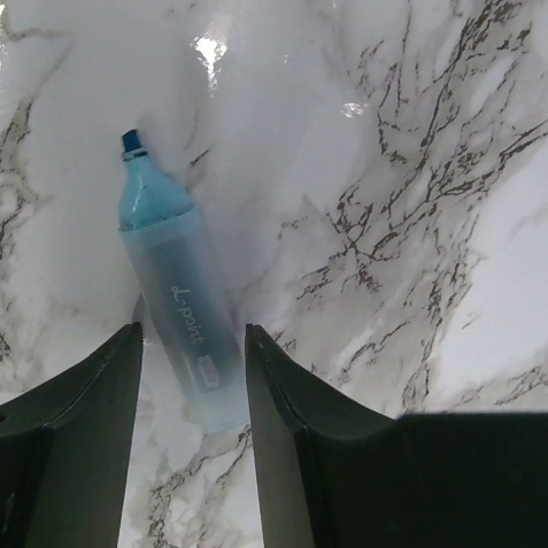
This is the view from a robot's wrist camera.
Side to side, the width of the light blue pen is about 1.0in.
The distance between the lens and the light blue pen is 5.1in.
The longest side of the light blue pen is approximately 4.2in.
